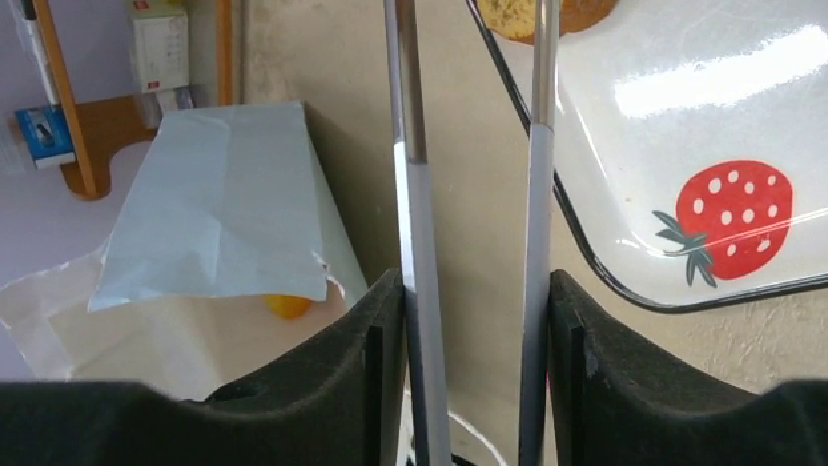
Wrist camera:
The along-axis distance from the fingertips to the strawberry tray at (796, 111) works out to 71 millimeters.
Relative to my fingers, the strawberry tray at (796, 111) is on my right.
